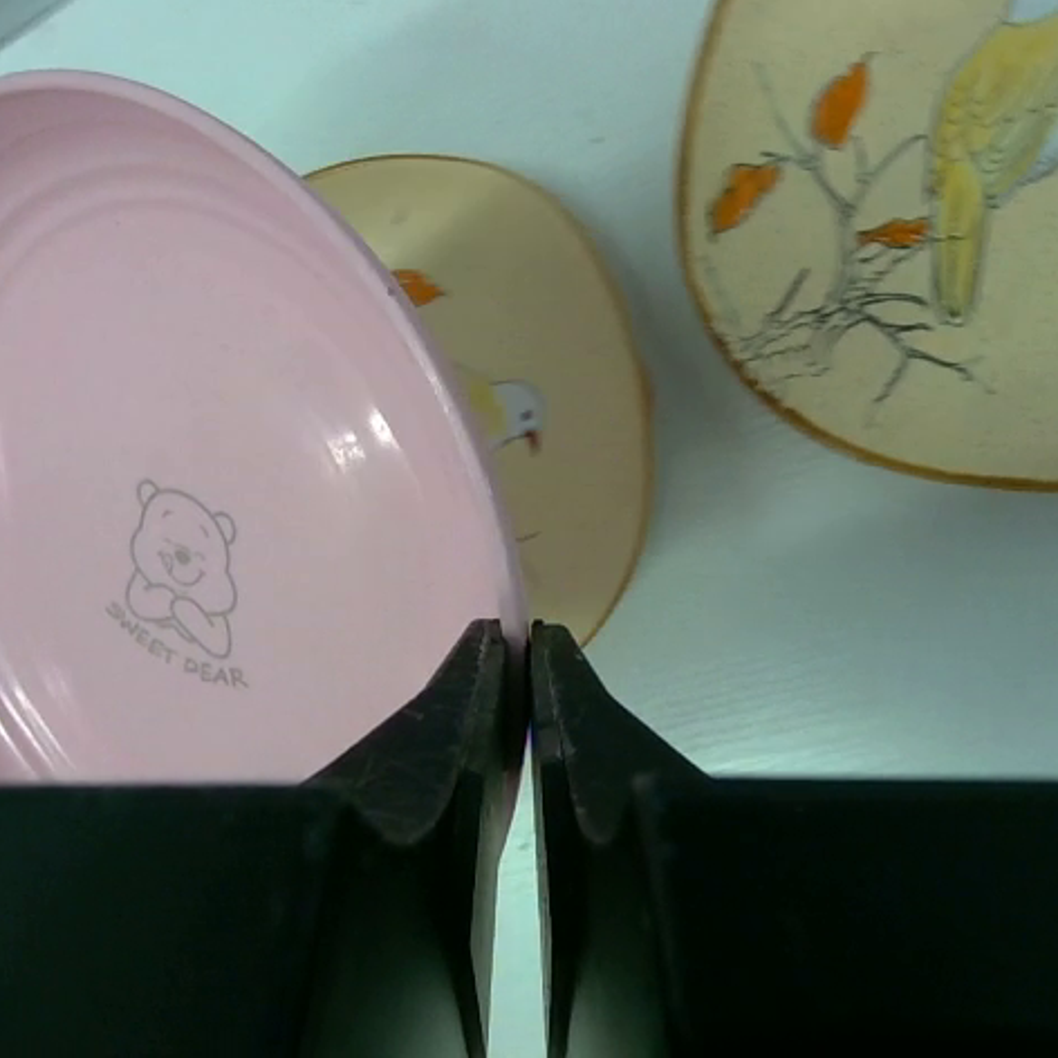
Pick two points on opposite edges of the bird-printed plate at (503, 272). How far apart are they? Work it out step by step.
True size ≈ 15.4 cm
Edges: (422, 158), (634, 566)
Size in pixels = √((634 - 422)² + (566 - 158)²) = 460 px
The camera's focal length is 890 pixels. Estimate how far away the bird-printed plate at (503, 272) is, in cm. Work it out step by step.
Depth = focal length × true size / size in pixels = 890 × 15.4 / 460 = 29.8 cm
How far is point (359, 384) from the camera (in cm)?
16.1
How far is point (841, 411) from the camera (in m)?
0.263
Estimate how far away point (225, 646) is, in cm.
19.8
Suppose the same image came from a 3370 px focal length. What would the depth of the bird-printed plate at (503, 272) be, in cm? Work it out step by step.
Depth = focal length × true size / size in pixels = 3370 × 15.4 / 460 = 112.8 cm
